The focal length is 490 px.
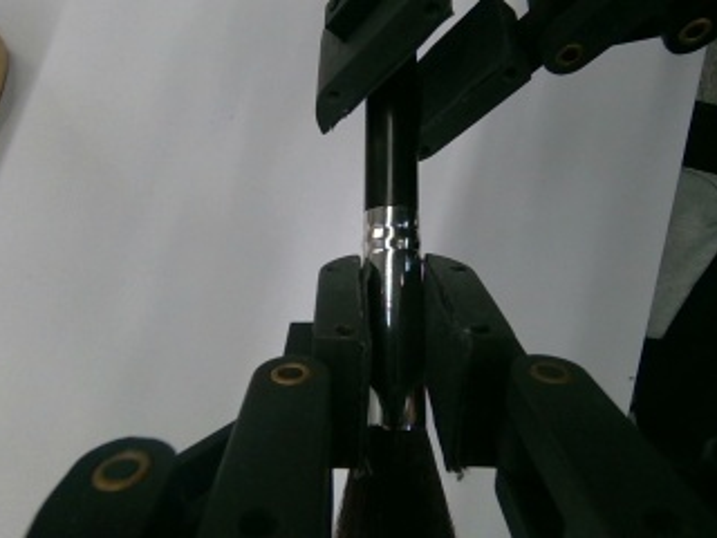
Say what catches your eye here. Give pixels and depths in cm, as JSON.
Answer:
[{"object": "makeup brush", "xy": [395, 238], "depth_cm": 8.7}]

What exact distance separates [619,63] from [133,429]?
26.6 cm

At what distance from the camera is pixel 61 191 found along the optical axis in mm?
220

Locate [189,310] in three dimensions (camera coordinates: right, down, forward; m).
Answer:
(-0.074, 0.018, 0.209)

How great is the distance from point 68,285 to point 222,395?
0.09 metres

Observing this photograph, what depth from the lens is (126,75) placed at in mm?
228

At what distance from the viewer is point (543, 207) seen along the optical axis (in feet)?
0.69

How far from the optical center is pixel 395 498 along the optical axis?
0.08 m

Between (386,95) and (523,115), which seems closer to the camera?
(386,95)

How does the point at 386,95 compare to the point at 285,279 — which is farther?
the point at 285,279

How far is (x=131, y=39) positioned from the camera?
231mm

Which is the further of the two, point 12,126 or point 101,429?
point 12,126

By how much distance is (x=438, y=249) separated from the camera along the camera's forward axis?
8.23 inches

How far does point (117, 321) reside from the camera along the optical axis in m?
0.21

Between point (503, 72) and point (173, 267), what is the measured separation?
0.534 feet

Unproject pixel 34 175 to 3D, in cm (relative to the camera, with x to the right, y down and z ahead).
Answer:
(-15.2, -4.4, 22.2)

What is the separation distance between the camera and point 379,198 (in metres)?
0.09

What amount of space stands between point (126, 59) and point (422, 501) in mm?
239
